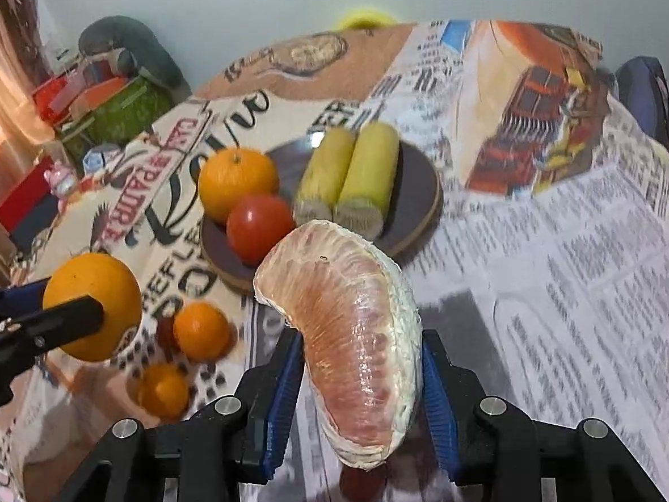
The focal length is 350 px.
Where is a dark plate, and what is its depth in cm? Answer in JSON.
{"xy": [415, 192], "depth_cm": 25.7}
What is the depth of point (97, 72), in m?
1.07
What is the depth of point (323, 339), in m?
0.11
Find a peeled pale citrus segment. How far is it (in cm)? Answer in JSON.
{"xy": [336, 287], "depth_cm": 11.2}
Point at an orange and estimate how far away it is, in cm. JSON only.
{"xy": [232, 174], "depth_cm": 25.0}
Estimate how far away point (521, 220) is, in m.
0.22
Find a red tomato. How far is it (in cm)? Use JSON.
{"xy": [260, 220], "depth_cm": 22.4}
